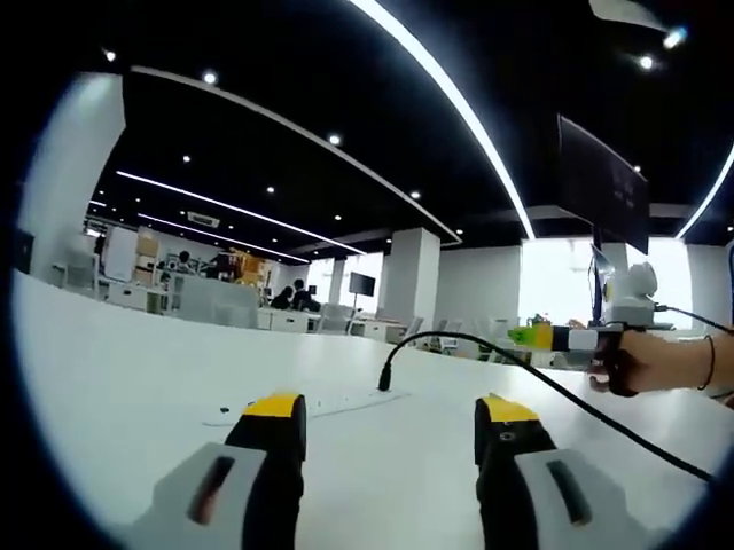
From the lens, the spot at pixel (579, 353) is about 0.20 meters away.
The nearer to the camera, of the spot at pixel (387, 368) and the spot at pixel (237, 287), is the spot at pixel (387, 368).
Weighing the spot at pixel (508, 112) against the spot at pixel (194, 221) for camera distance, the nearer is the spot at pixel (508, 112).
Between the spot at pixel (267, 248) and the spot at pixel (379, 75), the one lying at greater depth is the spot at pixel (267, 248).
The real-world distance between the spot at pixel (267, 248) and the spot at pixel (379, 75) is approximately 5.01 meters.
